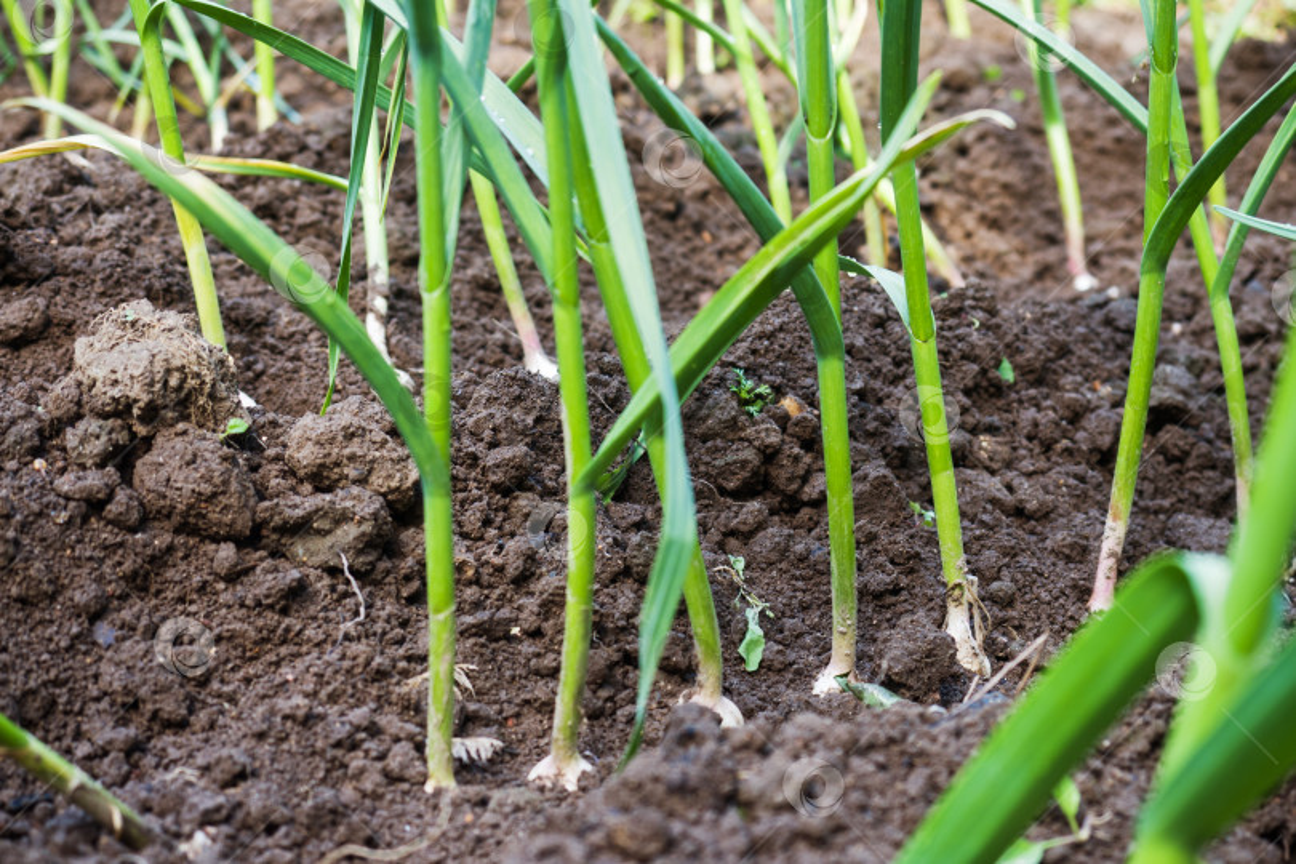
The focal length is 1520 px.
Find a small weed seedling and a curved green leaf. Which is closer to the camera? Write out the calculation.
Small weed seedling: at (752, 615), depth: about 68.8 cm
Curved green leaf: at (271, 269), depth: about 51.1 cm
Depths: 51.1 < 68.8
Answer: curved green leaf
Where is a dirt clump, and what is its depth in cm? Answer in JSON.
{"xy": [152, 372], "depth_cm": 66.3}
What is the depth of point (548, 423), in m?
0.737
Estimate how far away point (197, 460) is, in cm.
64.9
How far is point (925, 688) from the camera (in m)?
0.659
